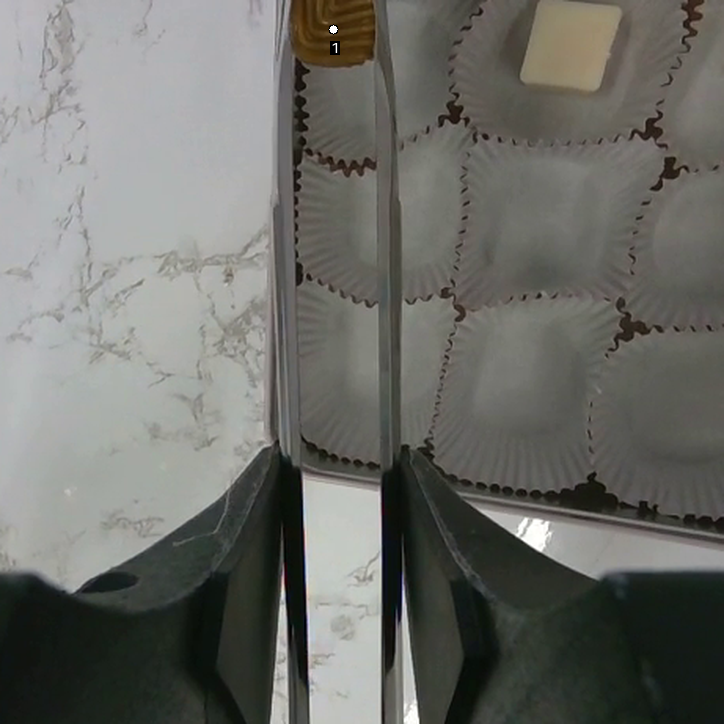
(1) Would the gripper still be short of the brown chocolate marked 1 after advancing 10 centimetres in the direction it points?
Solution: no
